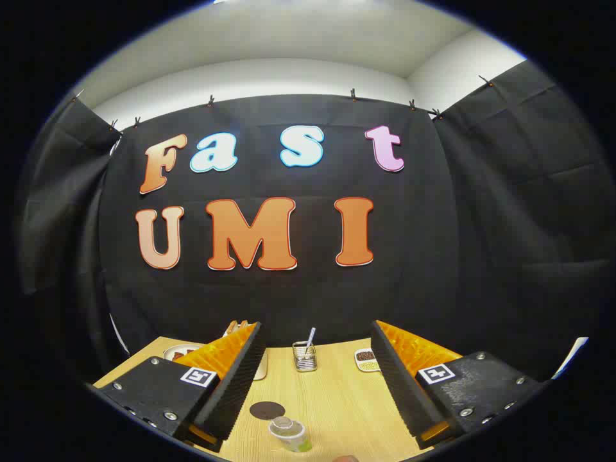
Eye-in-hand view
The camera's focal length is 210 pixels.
**Question:** For this image, determine the depth of pixel (299, 148).
**Answer:** Pixel (299, 148) sits 0.823 meters from the camera.

**Question:** Distance of pixel (462, 219) from the lens?
**Answer:** The camera sees pixel (462, 219) at a depth of 0.830 meters.

**Question:** What's the camera's distance to pixel (430, 337)?
**Answer:** Judging by eye, pixel (430, 337) is 0.744 meters from the camera.

**Question:** Out of pixel (322, 397) and pixel (203, 315), which one is the farther away?
**Answer:** Between pixel (322, 397) and pixel (203, 315), the one lying at greater depth is pixel (203, 315).

